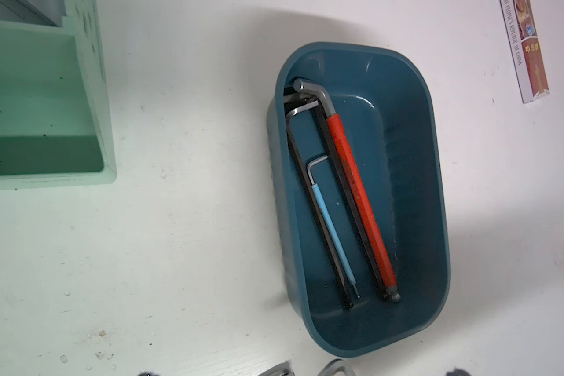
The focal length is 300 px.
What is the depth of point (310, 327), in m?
0.23
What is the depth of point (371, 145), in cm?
33.9
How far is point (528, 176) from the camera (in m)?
0.47
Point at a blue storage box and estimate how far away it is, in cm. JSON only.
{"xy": [407, 177], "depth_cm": 32.9}
